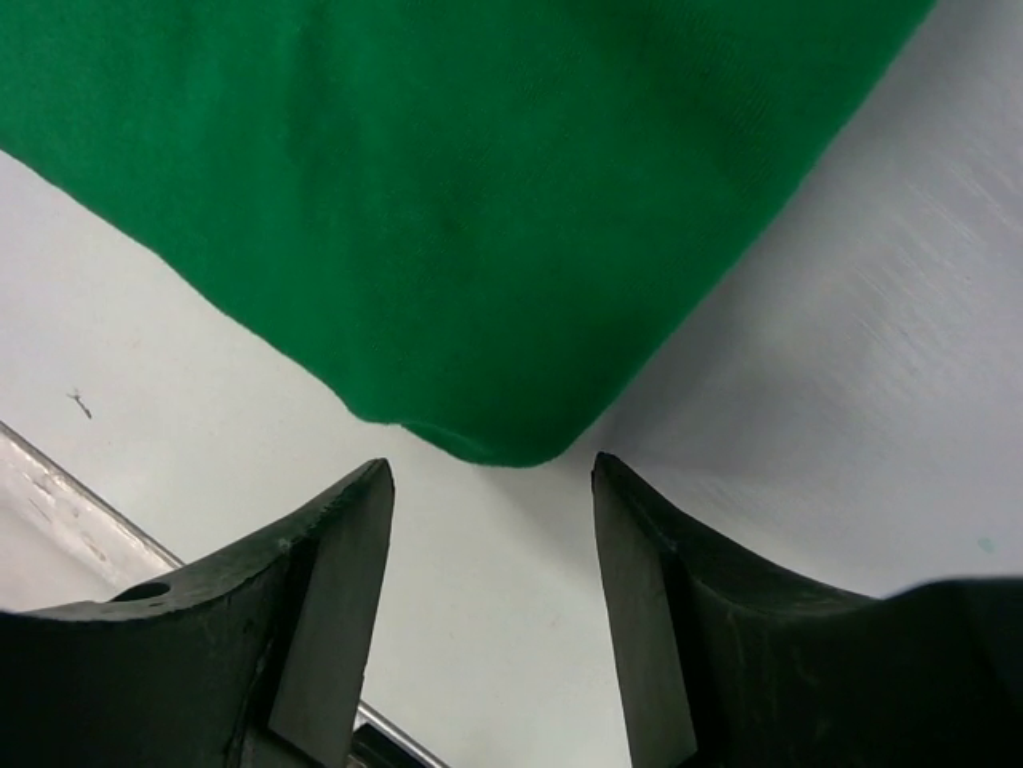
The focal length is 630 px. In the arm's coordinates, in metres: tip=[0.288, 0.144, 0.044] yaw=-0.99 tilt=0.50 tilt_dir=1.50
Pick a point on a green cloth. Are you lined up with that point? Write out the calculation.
Green cloth: at (464, 204)
Where the gripper would land: (521, 430)
Offset right in the image ≈ -0.003 m
Offset up in the image ≈ 0.063 m
Image right, in the arm's axes = (cos(yaw), sin(yaw)) = (cos(-0.99), sin(-0.99)) = (0.549, -0.836)
Image up, in the arm's axes = (-sin(yaw), cos(yaw)) = (0.836, 0.549)
Move = offset right × image right + offset up × image up = -0.003 × (0.549, -0.836) + 0.063 × (0.836, 0.549) = (0.051, 0.037) m
Target = tip + move = (0.288, 0.144) + (0.051, 0.037) = (0.339, 0.181) m
Length of the move = √(0.051² + 0.037²) = 0.063 m
Lined up (within 0.02 m)? 0.063 ≥ 0.02, so no
